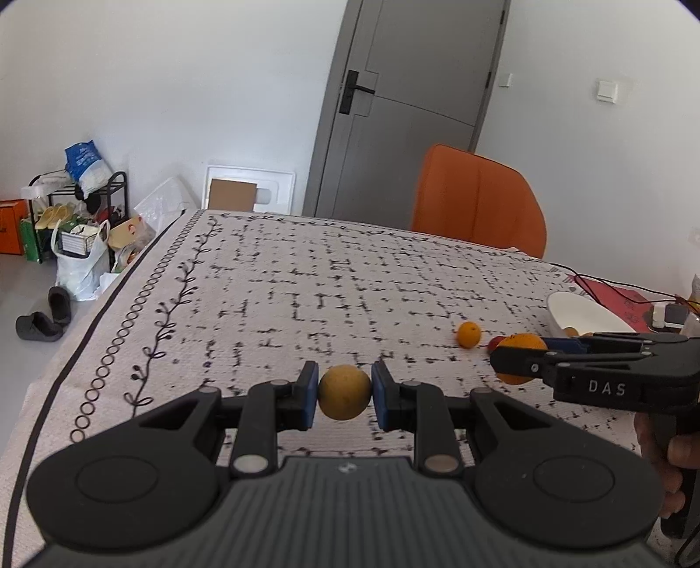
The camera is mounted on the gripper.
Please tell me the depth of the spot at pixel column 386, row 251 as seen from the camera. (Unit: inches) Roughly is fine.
I'd say 17 inches.
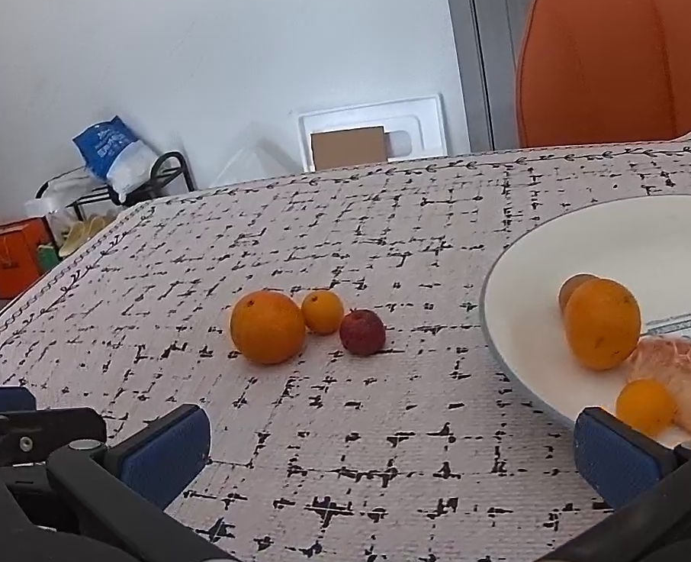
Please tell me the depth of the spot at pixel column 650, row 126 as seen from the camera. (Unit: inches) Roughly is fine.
I'd say 27 inches.
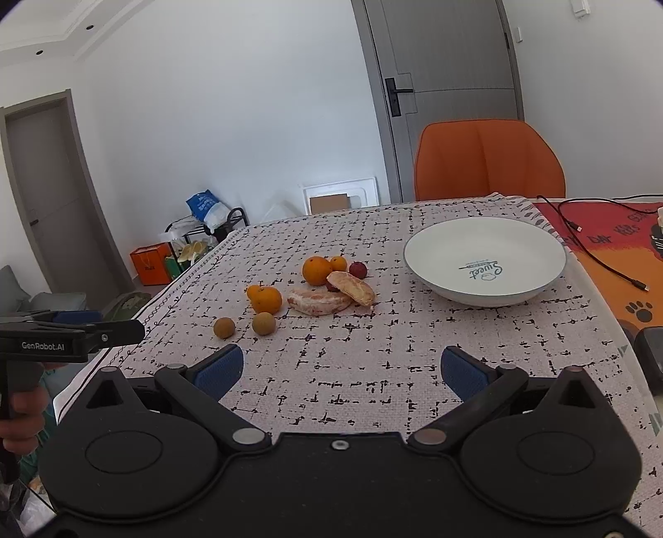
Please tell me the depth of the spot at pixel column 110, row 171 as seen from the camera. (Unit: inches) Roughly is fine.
I'd say 83 inches.
